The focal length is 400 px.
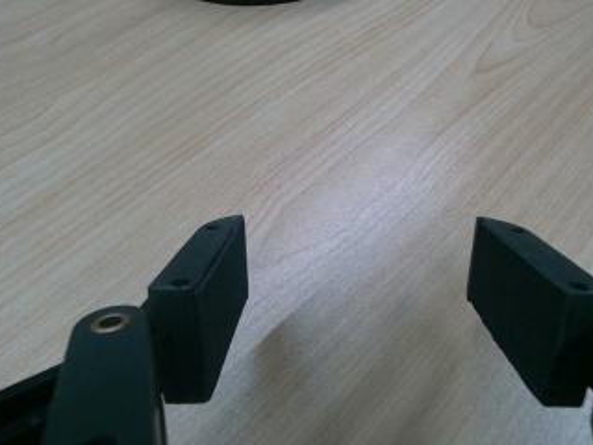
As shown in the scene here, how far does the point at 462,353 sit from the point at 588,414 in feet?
0.106

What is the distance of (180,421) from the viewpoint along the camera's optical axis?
106 mm

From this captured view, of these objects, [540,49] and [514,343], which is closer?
[514,343]

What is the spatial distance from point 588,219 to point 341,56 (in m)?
0.122

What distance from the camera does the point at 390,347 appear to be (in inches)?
4.34

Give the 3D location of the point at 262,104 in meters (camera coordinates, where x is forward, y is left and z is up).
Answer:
(0.172, 0.014, 0.050)

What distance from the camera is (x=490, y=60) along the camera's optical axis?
0.571 ft

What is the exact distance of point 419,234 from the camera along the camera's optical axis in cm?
12.9

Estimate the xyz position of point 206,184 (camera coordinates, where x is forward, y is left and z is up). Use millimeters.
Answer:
(151, 33, 14)

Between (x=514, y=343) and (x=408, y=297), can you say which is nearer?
(x=514, y=343)

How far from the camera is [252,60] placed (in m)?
0.190

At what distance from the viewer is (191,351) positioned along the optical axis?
0.070m

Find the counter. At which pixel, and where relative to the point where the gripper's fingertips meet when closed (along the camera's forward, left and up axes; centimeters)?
[373, 139], offset (4.1, -1.3, 3.9)

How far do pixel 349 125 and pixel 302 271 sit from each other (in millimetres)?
67

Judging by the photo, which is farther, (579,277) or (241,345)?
(241,345)

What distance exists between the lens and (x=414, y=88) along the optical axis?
0.168 m

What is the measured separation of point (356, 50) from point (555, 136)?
9.4 centimetres

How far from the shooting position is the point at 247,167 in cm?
15.3
